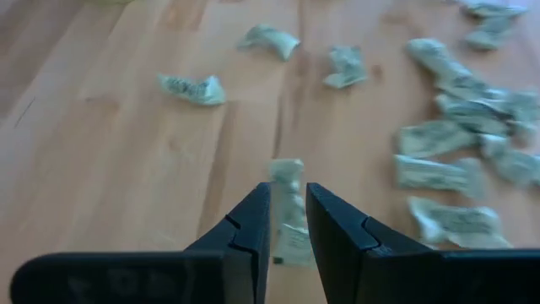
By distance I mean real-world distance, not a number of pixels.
Pixel column 449, row 178 and pixel column 126, row 116 are 243 millimeters apart.
Measured point to point, pixel column 179, row 154 and pixel column 180, row 285 are 179 millimeters apart.
By my estimate, pixel column 391, row 232 is 68 millimeters from the camera.
From the lens, pixel column 179, row 154 is about 205 millimeters away.
